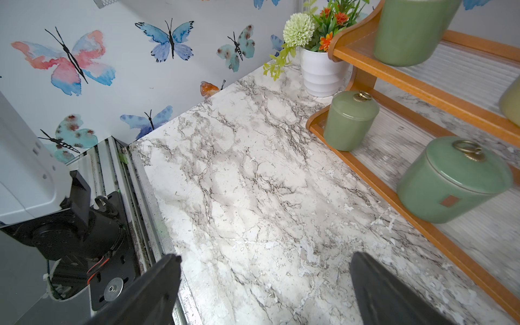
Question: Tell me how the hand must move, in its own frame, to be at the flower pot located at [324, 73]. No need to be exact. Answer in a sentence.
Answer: In the end effector's own frame, reaching the flower pot located at [324, 73] takes a move of 13 centimeters to the right, 7 centimeters up and 37 centimeters forward.

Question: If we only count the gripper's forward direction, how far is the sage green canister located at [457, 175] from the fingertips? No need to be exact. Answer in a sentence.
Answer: The sage green canister located at [457, 175] lies ahead of the gripper tips, along the gripper axis, by 12 centimeters.

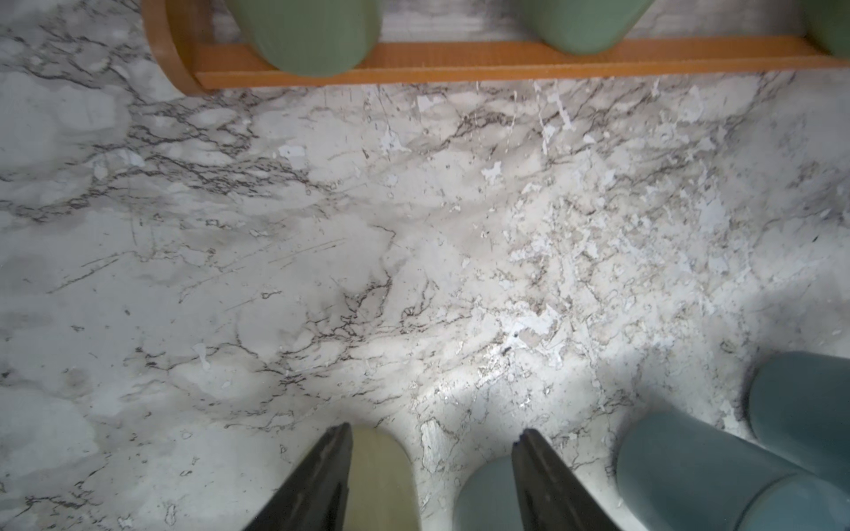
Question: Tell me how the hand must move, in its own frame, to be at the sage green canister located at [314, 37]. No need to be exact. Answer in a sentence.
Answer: In the end effector's own frame, reaching the sage green canister located at [314, 37] takes a move of 5 centimeters to the left, 11 centimeters up and 10 centimeters forward.

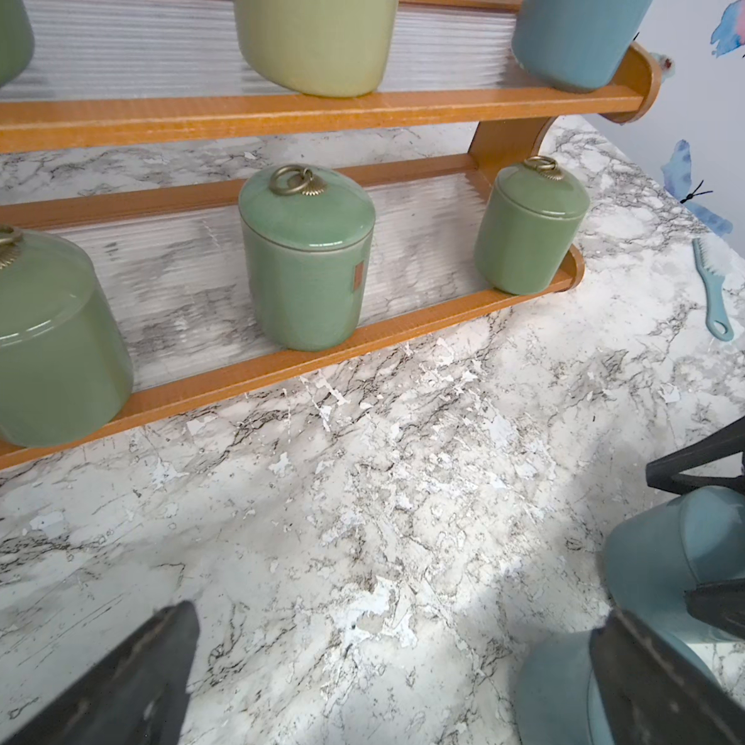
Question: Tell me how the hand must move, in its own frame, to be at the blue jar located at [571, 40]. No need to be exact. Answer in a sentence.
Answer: In the end effector's own frame, reaching the blue jar located at [571, 40] takes a move of 11 centimeters to the right, 15 centimeters up and 25 centimeters forward.

